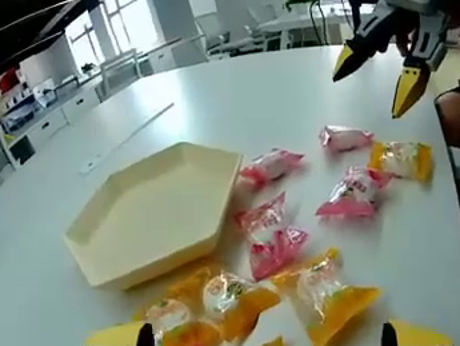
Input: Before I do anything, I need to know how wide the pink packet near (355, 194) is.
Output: 1.4 inches
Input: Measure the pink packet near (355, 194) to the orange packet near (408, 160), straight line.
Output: 2.9 inches
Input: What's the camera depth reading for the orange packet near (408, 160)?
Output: 9.6 inches
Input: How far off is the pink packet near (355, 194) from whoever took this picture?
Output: 8.8 inches
